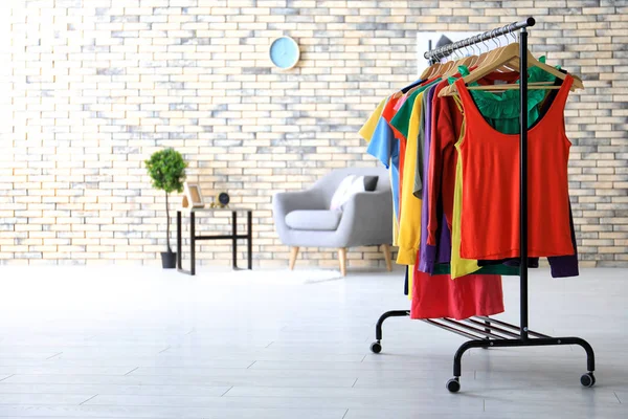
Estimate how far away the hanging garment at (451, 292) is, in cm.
291.0
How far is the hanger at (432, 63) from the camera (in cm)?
324.4
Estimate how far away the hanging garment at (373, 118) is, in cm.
315.2
